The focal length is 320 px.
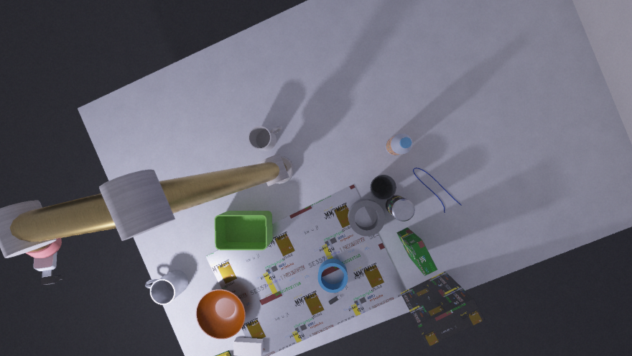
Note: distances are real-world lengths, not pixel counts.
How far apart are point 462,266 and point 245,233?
72.2cm

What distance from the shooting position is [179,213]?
108.1 centimetres

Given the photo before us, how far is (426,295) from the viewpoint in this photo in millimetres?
955

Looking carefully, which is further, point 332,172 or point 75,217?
point 332,172

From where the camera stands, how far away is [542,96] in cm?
99.9

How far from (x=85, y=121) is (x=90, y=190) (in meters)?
0.890

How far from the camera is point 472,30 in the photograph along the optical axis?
39.44 inches

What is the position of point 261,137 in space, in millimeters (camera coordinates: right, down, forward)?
(-183, -134, 1050)

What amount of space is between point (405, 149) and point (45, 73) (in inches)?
80.62

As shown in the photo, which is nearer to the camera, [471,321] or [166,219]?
[166,219]

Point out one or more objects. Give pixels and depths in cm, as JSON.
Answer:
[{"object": "bottle", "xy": [398, 144], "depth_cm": 88.8}, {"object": "mug", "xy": [263, 137], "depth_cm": 105.0}]

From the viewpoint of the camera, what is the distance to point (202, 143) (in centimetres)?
106.6

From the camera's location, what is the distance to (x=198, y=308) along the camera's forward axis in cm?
104.5

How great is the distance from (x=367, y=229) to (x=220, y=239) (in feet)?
1.558

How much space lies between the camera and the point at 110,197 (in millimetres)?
395

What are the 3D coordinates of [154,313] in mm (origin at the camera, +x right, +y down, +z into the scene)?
(-923, 769, 1795)

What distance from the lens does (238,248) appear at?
38.87 inches

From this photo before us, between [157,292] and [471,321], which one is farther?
[157,292]
